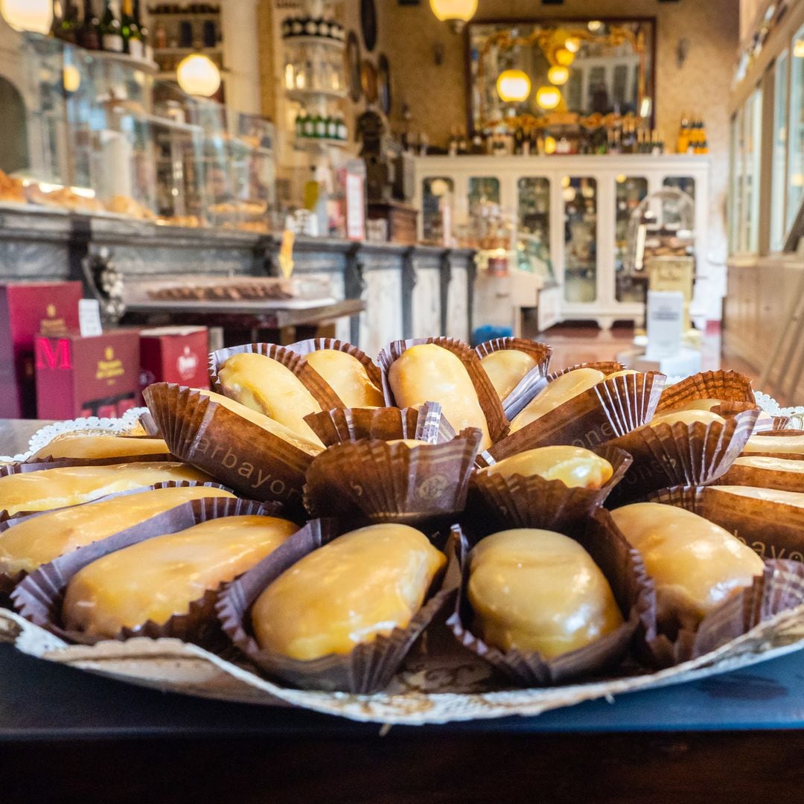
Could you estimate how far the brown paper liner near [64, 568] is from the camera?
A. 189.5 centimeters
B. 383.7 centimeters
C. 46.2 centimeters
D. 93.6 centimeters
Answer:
C
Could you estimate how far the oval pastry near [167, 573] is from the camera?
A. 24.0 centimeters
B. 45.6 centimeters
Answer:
B
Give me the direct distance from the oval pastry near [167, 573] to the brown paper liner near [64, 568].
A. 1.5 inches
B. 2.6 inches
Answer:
A
